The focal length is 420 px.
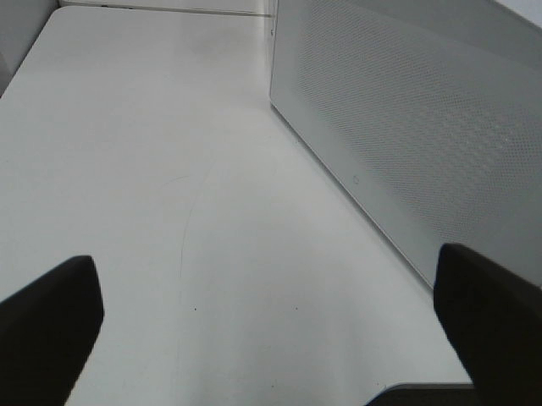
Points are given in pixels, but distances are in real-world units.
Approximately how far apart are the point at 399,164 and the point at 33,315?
328mm

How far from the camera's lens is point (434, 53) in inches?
11.68

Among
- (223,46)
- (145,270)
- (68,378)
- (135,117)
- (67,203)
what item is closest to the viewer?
(68,378)

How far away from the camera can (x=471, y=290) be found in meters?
0.104

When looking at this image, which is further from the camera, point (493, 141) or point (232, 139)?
point (232, 139)

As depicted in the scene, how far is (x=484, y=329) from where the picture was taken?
9.9cm

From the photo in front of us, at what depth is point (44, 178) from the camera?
1.484 ft

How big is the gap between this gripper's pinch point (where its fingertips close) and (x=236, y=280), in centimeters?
28.0

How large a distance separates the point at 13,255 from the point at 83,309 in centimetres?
34.2

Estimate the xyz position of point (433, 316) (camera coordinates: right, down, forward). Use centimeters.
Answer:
(14.9, 12.1, 38.3)

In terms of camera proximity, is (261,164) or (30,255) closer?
(30,255)

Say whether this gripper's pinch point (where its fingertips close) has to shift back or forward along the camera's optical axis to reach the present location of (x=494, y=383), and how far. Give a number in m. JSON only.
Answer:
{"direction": "back", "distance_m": 0.024}

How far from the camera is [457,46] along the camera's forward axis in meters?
0.279

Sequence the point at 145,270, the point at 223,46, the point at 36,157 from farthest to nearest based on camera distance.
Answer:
the point at 223,46 > the point at 36,157 > the point at 145,270

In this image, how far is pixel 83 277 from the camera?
0.364ft

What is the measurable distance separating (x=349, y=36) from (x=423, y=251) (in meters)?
0.206

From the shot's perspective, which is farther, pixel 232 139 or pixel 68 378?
pixel 232 139

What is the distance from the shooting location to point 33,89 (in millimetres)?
542

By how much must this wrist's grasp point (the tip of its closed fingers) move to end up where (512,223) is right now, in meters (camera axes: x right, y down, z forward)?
(0.167, -0.005, 0.169)

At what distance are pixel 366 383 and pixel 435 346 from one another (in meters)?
0.073

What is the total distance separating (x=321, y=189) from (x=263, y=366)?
0.200 metres

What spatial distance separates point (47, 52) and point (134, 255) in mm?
365

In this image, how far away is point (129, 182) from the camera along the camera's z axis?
0.457 m

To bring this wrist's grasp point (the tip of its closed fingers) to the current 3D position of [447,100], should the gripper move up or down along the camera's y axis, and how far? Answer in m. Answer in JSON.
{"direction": "up", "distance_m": 0.092}

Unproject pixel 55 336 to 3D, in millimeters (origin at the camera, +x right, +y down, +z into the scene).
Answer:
(-50, 35, 98)

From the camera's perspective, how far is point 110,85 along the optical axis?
0.557 meters

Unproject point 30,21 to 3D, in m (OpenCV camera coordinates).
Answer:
(-0.336, -0.229, 0.592)
